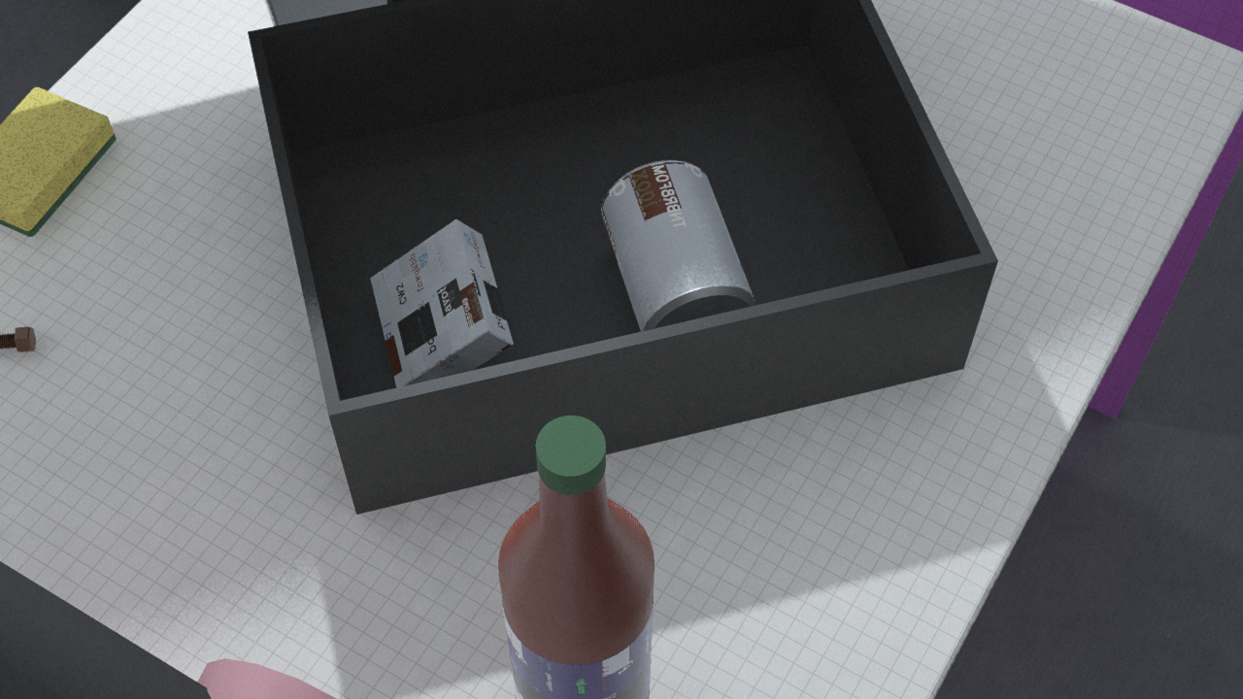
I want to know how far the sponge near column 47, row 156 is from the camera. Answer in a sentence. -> The depth of the sponge near column 47, row 156 is 116.9 cm.
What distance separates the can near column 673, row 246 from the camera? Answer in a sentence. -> Looking through the camera, the can near column 673, row 246 is about 105.9 cm away.
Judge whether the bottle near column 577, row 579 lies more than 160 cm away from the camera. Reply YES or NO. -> NO
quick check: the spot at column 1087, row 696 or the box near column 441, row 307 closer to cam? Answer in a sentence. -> Looking at the spot at column 1087, row 696 and the box near column 441, row 307, the camera sits closer to the box near column 441, row 307.
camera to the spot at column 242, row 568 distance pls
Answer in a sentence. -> By my estimate, the spot at column 242, row 568 is 102.8 cm from the camera.
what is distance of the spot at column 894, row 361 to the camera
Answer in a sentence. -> From the viewpoint of this photo, the spot at column 894, row 361 is 107.2 cm away.
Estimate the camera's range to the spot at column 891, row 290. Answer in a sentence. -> The spot at column 891, row 290 is at a depth of 100.0 cm.
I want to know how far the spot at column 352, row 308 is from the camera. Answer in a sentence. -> The distance from the camera to the spot at column 352, row 308 is 112.8 cm.
